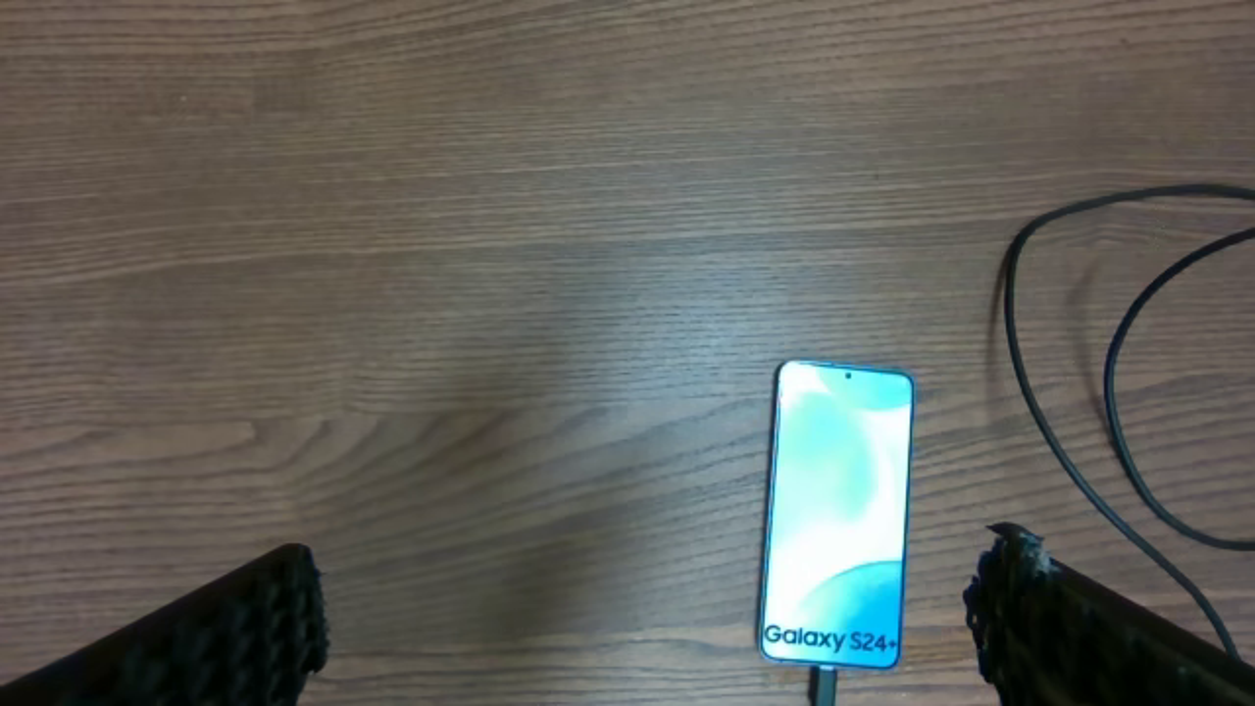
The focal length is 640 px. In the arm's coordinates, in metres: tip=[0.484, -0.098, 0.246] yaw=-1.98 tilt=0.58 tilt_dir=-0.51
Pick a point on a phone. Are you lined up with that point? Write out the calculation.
Phone: at (834, 548)
Spot straight below the gripper: (594, 474)
Offset right in the picture: about 0.127 m
Offset up in the picture: about -0.037 m
Picture right, in the arm's axes = (cos(yaw), sin(yaw)) = (cos(-1.98), sin(-1.98)) = (-0.398, -0.917)
Picture up, in the arm's axes = (-sin(yaw), cos(yaw)) = (0.917, -0.398)
Move = offset right * picture right + offset up * picture up = 0.127 * (-0.398, -0.917) + (-0.037) * (0.917, -0.398) = (-0.084, -0.102) m
Target = tip + move = (0.484, -0.098) + (-0.084, -0.102) = (0.400, -0.200) m
Length of the move = sqrt((-0.084)^2 + (-0.102)^2) = 0.132 m
Lined up (within 0.02 m)? 0.132 >= 0.02, so no
